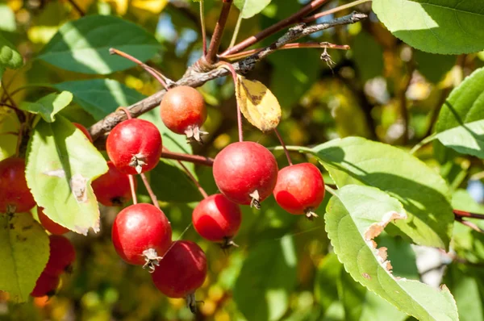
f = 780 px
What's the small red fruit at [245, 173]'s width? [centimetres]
The small red fruit at [245, 173]: about 2.0 centimetres.

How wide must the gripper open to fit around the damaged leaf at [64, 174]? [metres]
Best guess: 0.027 metres.

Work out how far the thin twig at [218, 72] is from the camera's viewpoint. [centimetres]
Maybe 25.6 centimetres.

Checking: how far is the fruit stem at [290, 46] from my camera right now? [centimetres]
Maybe 24.4 centimetres.

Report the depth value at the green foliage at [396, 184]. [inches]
11.3 inches.

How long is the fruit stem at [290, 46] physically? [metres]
Estimated 0.039 metres.

